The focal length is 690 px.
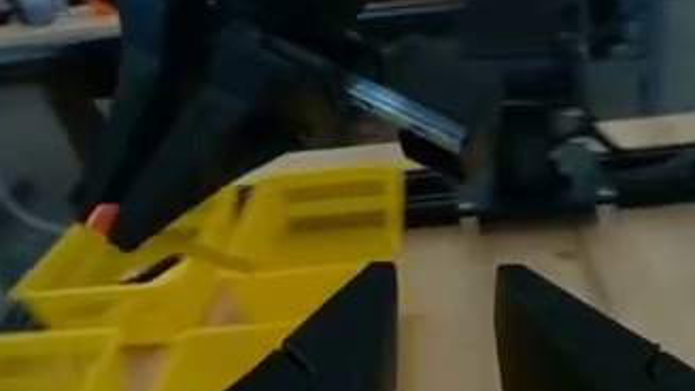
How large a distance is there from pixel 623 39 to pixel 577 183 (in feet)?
9.227

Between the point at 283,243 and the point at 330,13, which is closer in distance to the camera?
the point at 330,13

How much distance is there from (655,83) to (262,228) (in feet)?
6.900

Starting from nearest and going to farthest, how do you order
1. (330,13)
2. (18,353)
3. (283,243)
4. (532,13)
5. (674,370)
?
(674,370) < (330,13) < (18,353) < (532,13) < (283,243)

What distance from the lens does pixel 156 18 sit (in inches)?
8.62

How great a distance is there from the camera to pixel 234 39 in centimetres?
21.5

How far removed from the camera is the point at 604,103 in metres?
2.529

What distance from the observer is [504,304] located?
9.6 centimetres

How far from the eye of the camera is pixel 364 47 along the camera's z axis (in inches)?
8.57

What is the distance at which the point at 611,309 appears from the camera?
43.4 cm

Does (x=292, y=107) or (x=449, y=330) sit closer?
(x=292, y=107)

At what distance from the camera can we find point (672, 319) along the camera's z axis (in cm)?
41.6

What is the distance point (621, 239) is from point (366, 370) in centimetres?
47.9

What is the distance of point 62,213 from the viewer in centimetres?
268.3

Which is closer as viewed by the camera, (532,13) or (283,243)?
(532,13)

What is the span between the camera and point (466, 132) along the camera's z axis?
209mm

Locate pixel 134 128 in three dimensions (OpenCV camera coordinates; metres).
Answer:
(-0.067, -0.021, 0.223)

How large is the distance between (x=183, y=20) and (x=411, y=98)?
0.077 m

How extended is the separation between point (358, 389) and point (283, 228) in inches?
19.73

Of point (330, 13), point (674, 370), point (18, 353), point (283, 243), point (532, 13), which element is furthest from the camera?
point (283, 243)

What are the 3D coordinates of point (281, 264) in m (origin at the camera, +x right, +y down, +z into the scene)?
(-0.050, 0.053, 0.538)

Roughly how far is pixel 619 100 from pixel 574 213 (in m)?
2.180

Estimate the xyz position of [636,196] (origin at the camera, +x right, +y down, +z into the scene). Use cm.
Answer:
(23.2, 0.1, 53.5)
